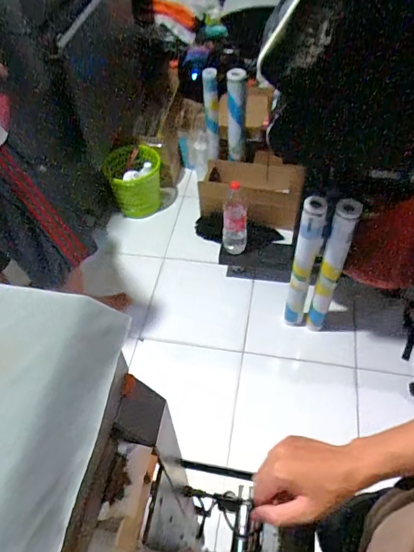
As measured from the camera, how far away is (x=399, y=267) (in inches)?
47.10

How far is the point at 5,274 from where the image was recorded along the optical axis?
1361 millimetres

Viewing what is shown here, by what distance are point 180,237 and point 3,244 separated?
81.6 cm

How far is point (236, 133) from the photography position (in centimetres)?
162.2

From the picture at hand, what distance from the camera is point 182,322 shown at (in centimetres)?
160.6

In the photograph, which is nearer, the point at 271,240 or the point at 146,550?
the point at 146,550

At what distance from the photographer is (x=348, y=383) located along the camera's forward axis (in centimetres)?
142.7

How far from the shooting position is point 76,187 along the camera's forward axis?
67.06 inches

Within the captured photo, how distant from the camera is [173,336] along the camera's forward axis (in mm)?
1552

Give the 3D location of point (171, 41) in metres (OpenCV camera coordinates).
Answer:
(-0.159, -1.047, 1.855)

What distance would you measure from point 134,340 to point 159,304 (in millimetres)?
214

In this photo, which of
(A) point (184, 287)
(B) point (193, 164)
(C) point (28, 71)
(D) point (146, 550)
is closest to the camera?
(D) point (146, 550)

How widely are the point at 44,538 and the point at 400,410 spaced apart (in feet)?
4.525

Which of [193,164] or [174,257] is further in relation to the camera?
[193,164]

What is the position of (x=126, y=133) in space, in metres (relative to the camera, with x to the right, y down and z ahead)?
(-0.333, -0.588, 1.707)

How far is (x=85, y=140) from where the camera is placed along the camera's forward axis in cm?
156.7

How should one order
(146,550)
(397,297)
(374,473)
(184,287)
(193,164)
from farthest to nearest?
(193,164) → (184,287) → (397,297) → (146,550) → (374,473)

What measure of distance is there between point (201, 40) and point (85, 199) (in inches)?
32.65

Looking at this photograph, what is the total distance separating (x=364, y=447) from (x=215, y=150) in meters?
1.523

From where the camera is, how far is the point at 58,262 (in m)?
1.221

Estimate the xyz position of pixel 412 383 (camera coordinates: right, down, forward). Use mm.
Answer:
(678, 355, 1367)

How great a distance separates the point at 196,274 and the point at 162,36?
107.0cm

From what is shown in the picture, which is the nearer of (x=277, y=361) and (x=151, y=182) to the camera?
(x=277, y=361)
